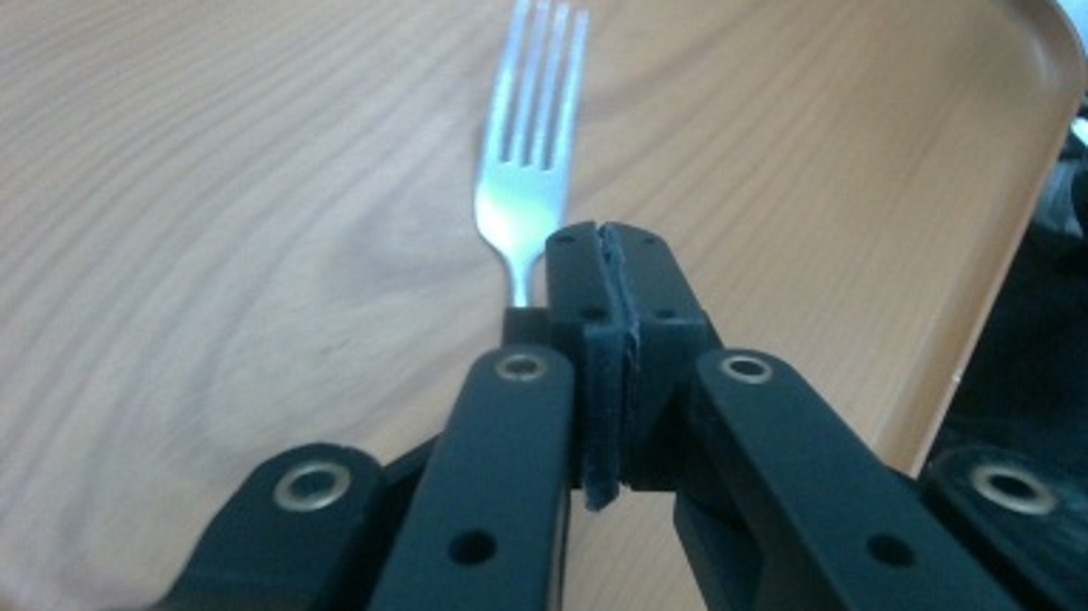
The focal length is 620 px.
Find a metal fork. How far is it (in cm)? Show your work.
Pixel: (529, 123)
Endpoints: (483, 144), (570, 157)
Size in the image = √((570 - 483)² + (157 - 144)²) = 88 px
Physical size ≈ 2.4 cm
Depth = focal length × physical size / size in the image = 620 × 2.4 / 88 = 16.9 cm
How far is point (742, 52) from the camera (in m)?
0.20
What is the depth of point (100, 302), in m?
0.13
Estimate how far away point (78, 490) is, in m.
0.12
